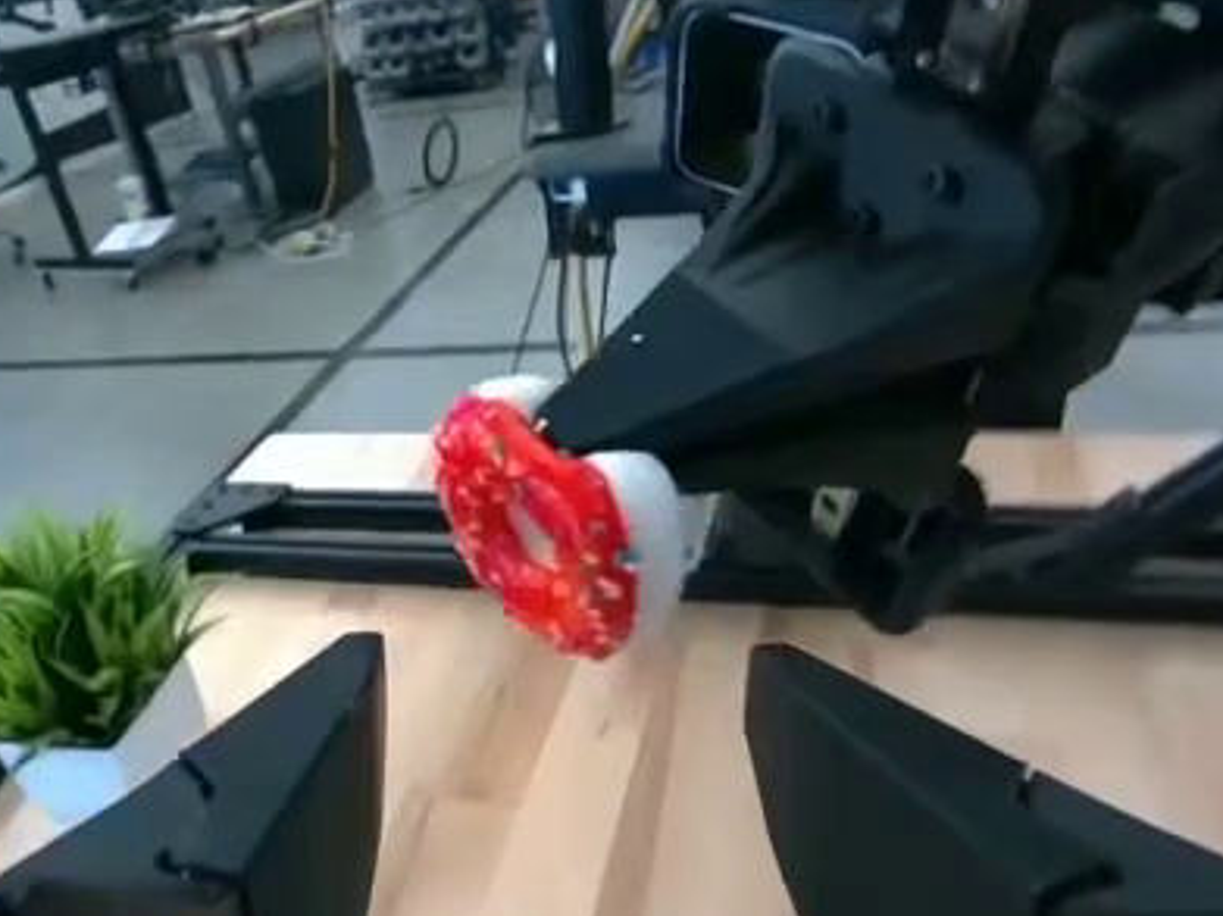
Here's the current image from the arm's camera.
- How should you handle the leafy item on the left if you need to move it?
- Hold the pot, not the leaves.
- Can you estimate how long the small red-frosted donut at pixel (536, 529) is? I need it in centimetres. Roughly is fine. Say it as you would aloud.
- five centimetres
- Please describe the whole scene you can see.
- A black gripper on another robot arm holds a donut with red frosting and sprinkles above a light tabletop, while your own open black jaws are in the foreground. A green plant in a pale pot sits on the left. Behind the table is a workspace with a grey floor, wheeled furniture and cables.
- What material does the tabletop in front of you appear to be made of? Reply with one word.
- Wood
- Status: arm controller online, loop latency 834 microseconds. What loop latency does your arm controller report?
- The reported loop latency is 834 microseconds.
